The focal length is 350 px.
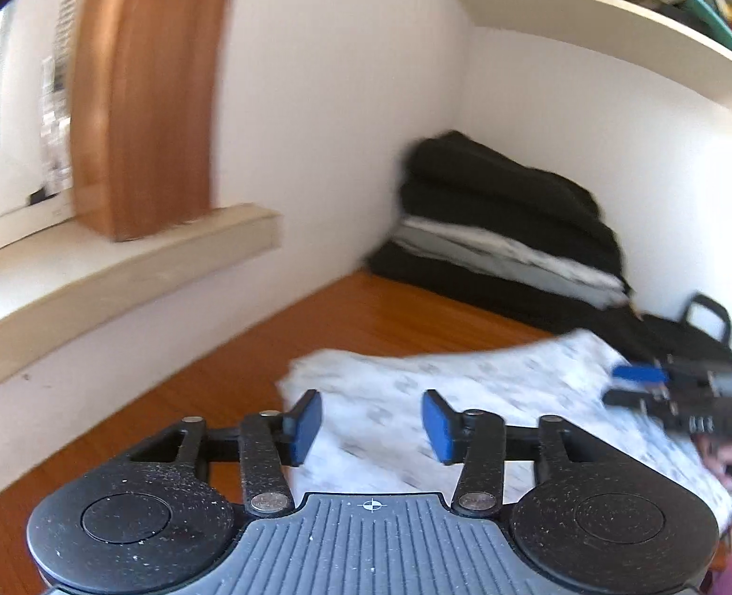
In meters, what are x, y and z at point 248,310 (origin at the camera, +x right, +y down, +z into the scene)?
(-0.103, 0.011, 0.301)

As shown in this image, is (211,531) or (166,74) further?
(166,74)

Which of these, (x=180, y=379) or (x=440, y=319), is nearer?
(x=180, y=379)

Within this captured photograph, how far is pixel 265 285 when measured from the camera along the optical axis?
0.312 m

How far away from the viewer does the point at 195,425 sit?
88 mm

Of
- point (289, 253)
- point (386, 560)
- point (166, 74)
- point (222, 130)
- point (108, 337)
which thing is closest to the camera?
point (386, 560)

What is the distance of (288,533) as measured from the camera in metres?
0.049

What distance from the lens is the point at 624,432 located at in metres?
0.200

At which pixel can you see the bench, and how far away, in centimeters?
(389, 310), 37.1 centimeters

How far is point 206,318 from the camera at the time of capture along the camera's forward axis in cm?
25.8

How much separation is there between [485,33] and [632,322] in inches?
23.08

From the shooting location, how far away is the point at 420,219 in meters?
0.491

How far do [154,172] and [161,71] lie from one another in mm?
60

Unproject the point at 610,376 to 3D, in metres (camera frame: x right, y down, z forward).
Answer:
(0.218, 0.068, 0.257)

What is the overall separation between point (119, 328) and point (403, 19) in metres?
0.450

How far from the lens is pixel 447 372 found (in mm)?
252

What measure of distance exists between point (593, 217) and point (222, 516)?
0.479 metres

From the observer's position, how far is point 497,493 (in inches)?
2.36
